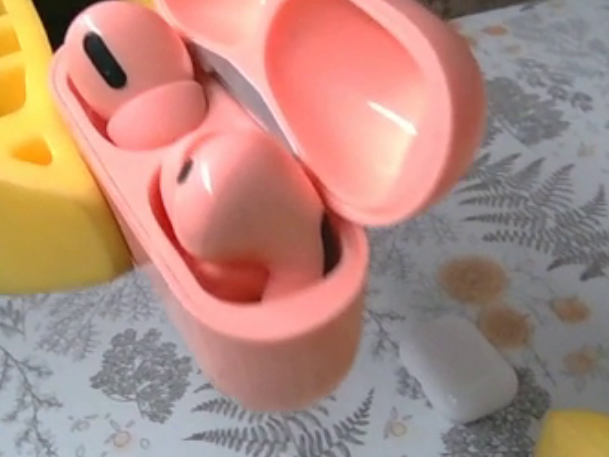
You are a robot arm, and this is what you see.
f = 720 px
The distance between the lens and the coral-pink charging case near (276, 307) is 7 cm.
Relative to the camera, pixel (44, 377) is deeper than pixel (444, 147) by 35 cm.
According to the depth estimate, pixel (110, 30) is 9 cm from the camera.
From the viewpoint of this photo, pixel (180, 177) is 7 cm away.
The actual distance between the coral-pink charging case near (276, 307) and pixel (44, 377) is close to 39 cm.
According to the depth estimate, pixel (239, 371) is 8 cm from the camera.
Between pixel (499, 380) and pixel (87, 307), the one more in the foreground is pixel (499, 380).
